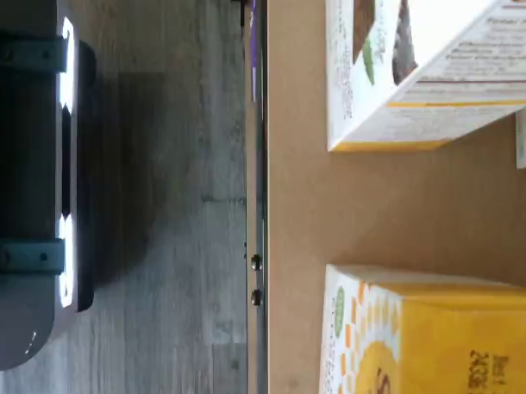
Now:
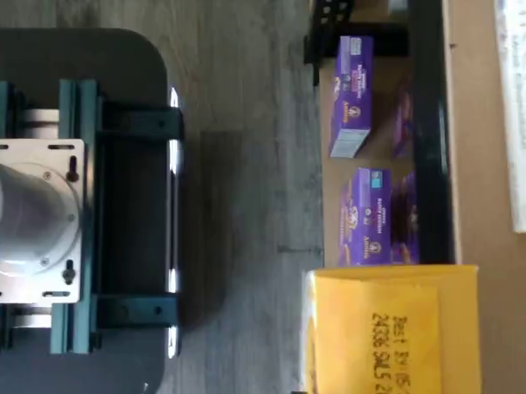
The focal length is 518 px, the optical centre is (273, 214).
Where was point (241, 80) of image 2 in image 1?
[163, 18]
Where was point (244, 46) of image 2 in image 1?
out of view
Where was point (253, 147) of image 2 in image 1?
[175, 91]
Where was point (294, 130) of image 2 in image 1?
[220, 73]
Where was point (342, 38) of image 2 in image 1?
out of view
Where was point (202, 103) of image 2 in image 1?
[120, 41]
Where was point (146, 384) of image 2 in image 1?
[34, 334]
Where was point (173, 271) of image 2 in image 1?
[70, 216]
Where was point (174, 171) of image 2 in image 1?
[69, 109]
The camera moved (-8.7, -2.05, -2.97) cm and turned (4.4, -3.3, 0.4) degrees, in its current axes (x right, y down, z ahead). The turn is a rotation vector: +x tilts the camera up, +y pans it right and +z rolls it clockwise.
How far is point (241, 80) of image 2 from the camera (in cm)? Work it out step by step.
Same point in image 1: (163, 18)
Lens distortion: small
Without the rotation = (163, 18) rotated by (-4.4, 3.3, -0.4) degrees = (195, 65)
Disparity in x = 195 - 241 = -46 px
Pixels from centre = 195 - 273 = -78 px
Depth = (focal length * move right - pixels from centre * move ahead) / disparity = (518 * (-8.7) - (-78) * (-2.97)) / (-46) = (-4506.6 - 231.66) / (-46) = -4738.26 / (-46) = 103.0 cm
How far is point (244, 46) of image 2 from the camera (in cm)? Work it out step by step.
Same point in image 1: out of view, so can't triangulate
Depth ≈ 105.4 cm
